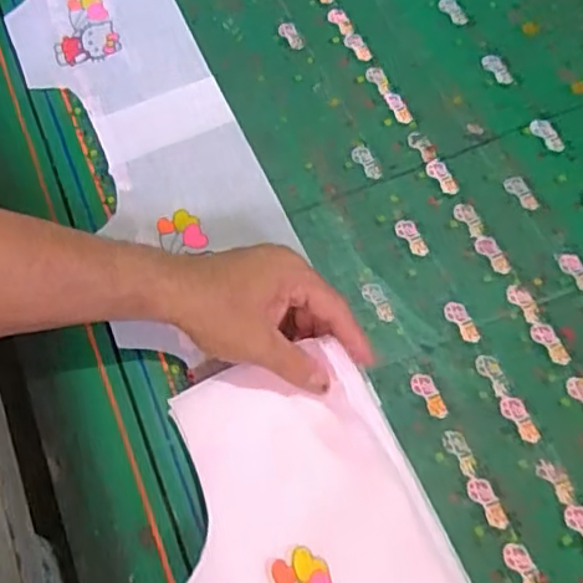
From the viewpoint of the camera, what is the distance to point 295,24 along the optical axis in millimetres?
665

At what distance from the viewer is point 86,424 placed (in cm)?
53.2

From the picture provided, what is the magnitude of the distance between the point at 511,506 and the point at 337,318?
0.17m

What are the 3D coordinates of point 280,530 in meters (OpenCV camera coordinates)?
(-0.012, 0.154, 0.501)

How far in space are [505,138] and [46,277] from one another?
41.2 centimetres

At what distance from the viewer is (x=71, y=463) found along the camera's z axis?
0.53 meters

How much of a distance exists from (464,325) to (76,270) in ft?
0.98

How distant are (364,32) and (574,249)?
0.885ft

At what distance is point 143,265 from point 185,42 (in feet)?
0.94

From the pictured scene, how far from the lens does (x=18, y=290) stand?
442mm

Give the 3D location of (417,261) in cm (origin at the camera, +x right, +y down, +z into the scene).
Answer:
(9.7, -2.8, 59.1)

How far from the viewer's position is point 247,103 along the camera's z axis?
63.6cm

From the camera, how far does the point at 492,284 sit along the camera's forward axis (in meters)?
0.59

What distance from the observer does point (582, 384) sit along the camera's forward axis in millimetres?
571

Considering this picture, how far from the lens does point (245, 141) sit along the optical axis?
2.033 feet

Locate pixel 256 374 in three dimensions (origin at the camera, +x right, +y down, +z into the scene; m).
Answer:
(-0.029, 0.057, 0.526)

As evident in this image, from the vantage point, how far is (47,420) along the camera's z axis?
0.53 meters

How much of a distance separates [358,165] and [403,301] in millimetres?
125
